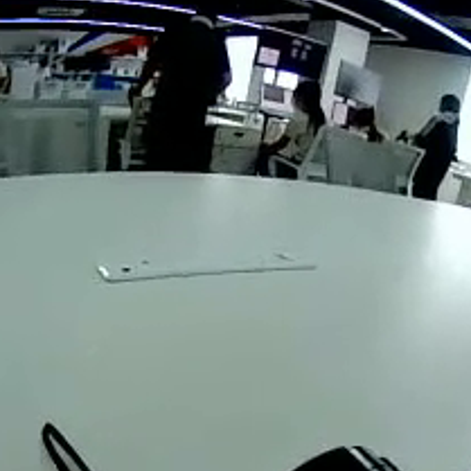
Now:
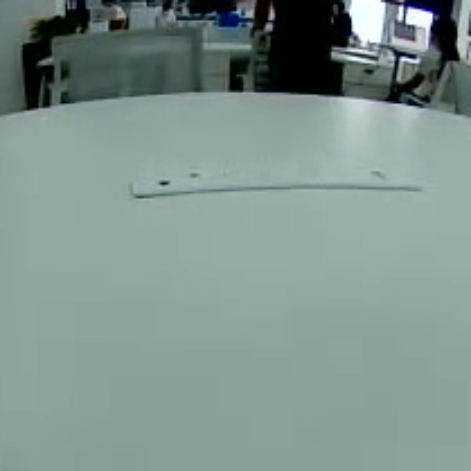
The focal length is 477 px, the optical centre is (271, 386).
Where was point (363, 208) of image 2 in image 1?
[280, 286]
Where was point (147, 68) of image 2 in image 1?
[45, 139]
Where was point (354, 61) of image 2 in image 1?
[225, 125]
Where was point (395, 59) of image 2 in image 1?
[263, 120]
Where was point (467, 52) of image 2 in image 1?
[332, 111]
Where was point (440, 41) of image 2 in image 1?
[305, 101]
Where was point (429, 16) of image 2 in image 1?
[297, 78]
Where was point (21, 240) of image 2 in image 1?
[32, 314]
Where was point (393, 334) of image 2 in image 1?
[324, 376]
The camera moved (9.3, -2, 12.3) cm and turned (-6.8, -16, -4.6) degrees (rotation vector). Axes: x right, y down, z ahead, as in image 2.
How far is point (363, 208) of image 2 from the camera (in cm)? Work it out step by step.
In image 1: (280, 286)
Lens distortion: too large to triangulate
Depth ~ 40.1 cm
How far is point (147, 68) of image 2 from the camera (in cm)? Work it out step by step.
In image 1: (45, 139)
Lens distortion: too large to triangulate
Depth ~ 128.7 cm
